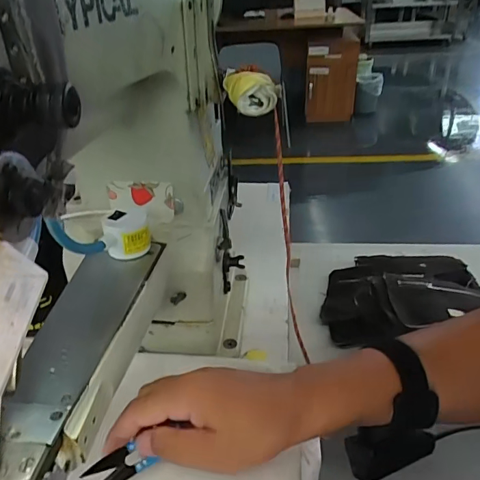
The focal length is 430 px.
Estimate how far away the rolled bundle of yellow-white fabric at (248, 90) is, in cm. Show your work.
Edges: (224, 90), (280, 90)
Real size ≈ 4.5 cm
Size in the image = 280 - 224 = 56 px
Depth = focal length · real size / size in the image = 430 · 4.5 / 56 = 34.6 cm
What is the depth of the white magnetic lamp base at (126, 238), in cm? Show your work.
Edges: (129, 210), (129, 260)
Real size ≈ 4.2 cm
Size in the image = 260 - 210 = 50 px
Depth = focal length · real size / size in the image = 430 · 4.2 / 50 = 36.1 cm
